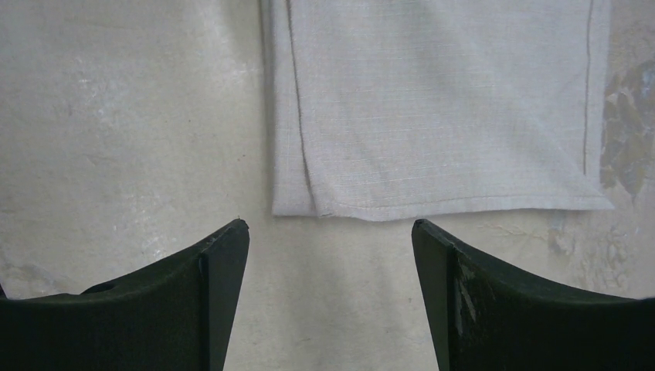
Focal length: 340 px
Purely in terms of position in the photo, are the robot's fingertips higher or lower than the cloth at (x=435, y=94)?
lower
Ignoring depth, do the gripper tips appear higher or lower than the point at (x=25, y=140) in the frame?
lower
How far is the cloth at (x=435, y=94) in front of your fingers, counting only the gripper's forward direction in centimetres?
10.8
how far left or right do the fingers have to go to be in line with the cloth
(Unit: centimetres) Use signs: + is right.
6.9
